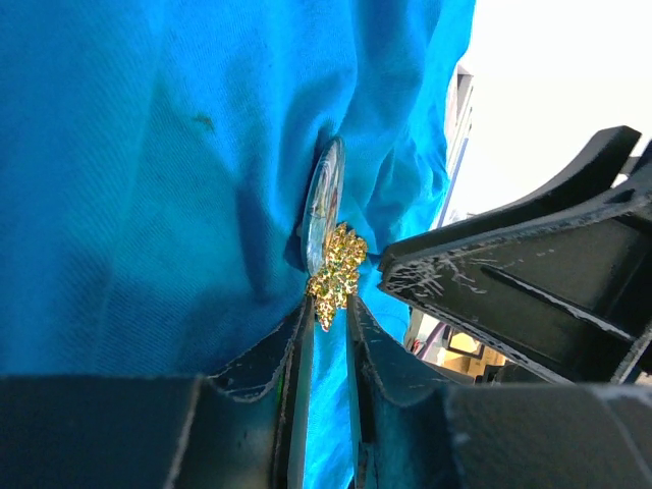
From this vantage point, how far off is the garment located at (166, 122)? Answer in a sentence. The distance from the camera to the garment is 7 centimetres.
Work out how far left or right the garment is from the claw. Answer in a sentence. The left-right offset of the garment with respect to the end effector is 3 centimetres left.
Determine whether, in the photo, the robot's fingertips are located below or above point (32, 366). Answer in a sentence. The robot's fingertips appear above point (32, 366) in the photo.
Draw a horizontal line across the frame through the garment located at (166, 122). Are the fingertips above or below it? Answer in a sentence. In the frame, the fingertips are below the garment located at (166, 122).
